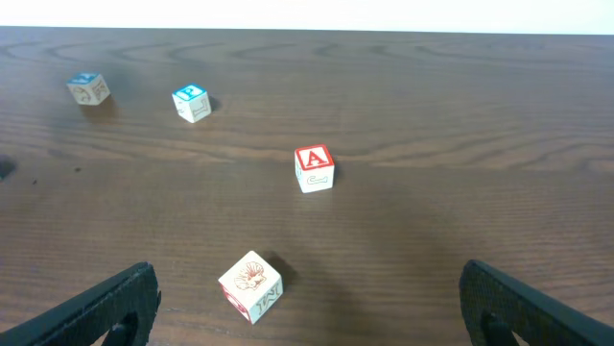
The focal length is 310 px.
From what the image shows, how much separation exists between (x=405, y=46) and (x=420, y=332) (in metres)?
0.45

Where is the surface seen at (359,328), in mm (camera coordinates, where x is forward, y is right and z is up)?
(211, 38, -106)

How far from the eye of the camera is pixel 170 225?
27.0cm

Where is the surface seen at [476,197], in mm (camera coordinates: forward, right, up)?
(290, 161, -24)

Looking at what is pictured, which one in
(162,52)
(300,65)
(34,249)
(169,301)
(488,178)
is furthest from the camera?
(162,52)

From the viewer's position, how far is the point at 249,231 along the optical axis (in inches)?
10.45

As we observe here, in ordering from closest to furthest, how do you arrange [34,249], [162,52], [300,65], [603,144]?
[34,249] → [603,144] → [300,65] → [162,52]

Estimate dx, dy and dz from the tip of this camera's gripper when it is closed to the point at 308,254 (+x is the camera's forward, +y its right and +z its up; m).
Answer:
(0.156, 0.004, -0.031)

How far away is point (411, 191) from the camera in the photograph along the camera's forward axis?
295 mm

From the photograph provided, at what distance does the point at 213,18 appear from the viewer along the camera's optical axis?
0.56 m

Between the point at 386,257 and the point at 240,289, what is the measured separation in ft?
0.39

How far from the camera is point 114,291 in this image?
0.261ft

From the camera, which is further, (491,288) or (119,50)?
(119,50)

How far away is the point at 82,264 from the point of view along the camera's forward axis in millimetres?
244

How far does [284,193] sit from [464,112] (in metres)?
0.25

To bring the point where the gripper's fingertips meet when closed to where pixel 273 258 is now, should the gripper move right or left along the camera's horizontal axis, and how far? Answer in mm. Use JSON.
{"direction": "left", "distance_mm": 24}

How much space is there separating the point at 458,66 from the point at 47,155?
54.3cm

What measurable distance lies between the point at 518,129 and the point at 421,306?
0.858ft

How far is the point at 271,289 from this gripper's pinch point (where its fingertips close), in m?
0.12

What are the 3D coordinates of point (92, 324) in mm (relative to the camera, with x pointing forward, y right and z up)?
(72, -50, -36)

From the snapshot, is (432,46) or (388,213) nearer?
(388,213)

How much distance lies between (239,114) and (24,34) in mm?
490

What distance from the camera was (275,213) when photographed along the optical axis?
27.8cm

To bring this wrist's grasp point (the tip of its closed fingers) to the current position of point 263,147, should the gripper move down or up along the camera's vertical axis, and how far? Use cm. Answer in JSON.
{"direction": "up", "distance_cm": 6.1}

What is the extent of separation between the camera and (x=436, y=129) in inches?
14.22

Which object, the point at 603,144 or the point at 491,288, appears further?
the point at 603,144

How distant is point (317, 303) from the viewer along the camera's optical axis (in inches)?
8.78
